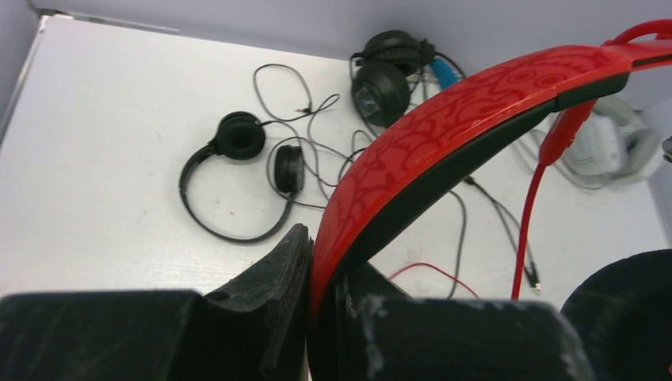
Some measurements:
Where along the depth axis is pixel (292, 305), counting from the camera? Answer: About 8.3 cm.
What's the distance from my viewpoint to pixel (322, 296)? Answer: About 8.9 cm.
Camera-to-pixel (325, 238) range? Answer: About 9.3 cm.
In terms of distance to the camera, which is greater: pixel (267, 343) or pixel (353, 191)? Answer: Pixel (353, 191).
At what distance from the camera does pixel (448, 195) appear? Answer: About 57.5 cm.
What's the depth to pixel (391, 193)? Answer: About 8.0 cm.
